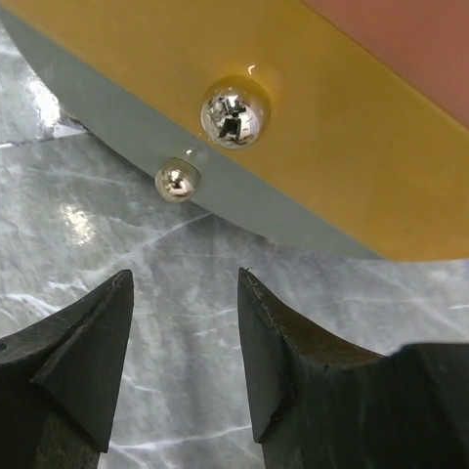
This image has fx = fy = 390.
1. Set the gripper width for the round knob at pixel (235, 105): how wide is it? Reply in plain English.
Something like 2.0 centimeters.
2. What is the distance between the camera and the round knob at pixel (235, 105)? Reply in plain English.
I'd estimate 11.2 centimeters.
